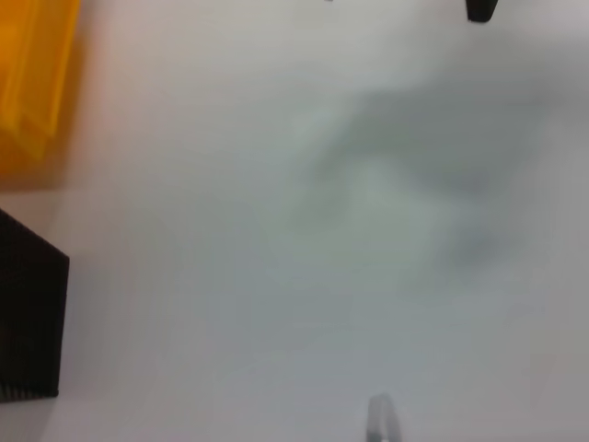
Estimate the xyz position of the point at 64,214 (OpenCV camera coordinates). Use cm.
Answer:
(-12.3, -0.5, 31.1)

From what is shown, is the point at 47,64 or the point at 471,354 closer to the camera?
the point at 471,354

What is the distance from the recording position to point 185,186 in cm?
30.7

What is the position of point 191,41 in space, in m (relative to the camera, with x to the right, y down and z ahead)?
(-0.060, -0.113, 0.350)

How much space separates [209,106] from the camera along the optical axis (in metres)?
0.327

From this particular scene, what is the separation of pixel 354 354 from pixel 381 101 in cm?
14.0

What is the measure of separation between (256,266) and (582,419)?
159 millimetres

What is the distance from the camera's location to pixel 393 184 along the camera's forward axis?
0.291 meters

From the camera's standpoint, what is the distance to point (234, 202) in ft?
0.981

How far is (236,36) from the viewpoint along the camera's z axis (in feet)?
1.132

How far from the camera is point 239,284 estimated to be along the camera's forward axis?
28.0cm

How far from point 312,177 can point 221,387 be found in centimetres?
11.6

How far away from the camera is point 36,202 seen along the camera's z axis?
0.316m

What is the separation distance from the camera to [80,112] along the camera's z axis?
0.340 meters

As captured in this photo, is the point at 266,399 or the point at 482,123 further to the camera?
the point at 482,123

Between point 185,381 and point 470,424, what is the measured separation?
12.9 cm

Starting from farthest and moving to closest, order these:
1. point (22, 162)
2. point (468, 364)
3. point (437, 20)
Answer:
point (437, 20) → point (22, 162) → point (468, 364)

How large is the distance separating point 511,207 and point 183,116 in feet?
0.609

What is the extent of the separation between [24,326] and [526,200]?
23.9 centimetres

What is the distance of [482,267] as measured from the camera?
26.8 centimetres

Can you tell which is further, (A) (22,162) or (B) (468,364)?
(A) (22,162)

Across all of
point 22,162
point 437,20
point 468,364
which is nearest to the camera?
point 468,364

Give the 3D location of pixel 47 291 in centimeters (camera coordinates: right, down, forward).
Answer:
(-11.2, 3.2, 26.2)
